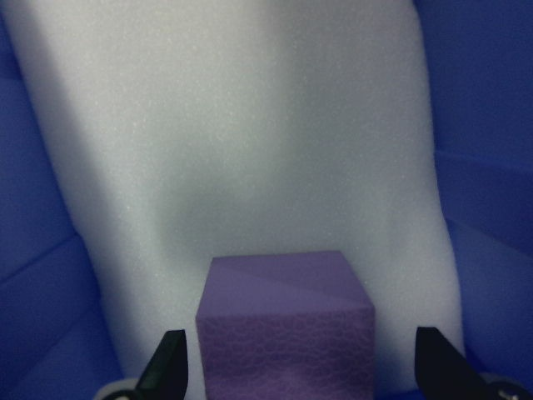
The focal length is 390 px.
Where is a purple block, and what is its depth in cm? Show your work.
Position in the image: (283, 324)
Endpoints: (196, 325), (374, 325)
Span in pixels = 374 - 196 = 178 px
Real span ~ 6.2 cm
Distance from the camera = focal length * real span / span in pixels = 390 * 6.2 / 178 = 13.6 cm
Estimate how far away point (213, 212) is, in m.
0.180
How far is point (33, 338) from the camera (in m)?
0.140
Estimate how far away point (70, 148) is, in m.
0.173
